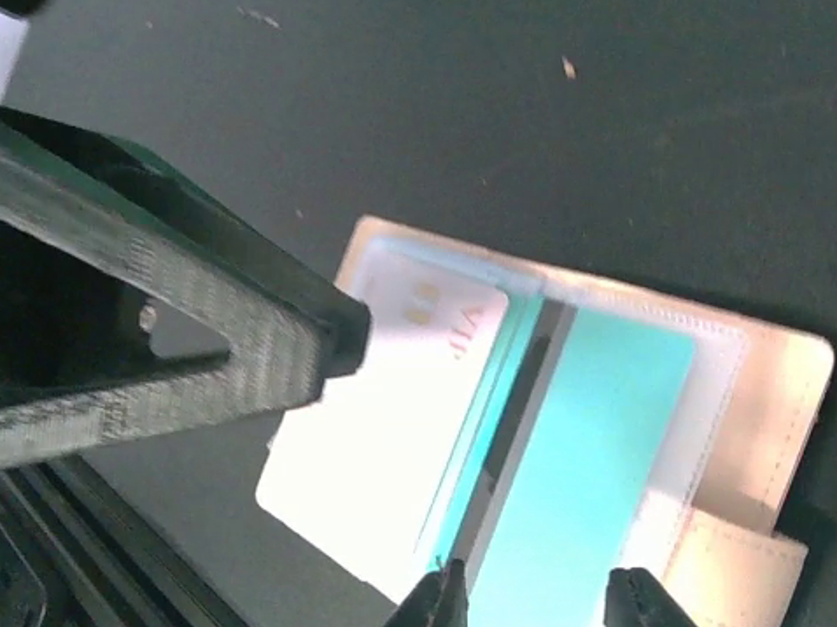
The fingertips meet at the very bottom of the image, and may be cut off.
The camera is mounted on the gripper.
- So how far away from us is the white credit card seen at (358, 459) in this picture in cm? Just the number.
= 20.5
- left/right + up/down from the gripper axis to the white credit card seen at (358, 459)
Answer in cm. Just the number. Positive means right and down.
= (-5.2, 4.3)
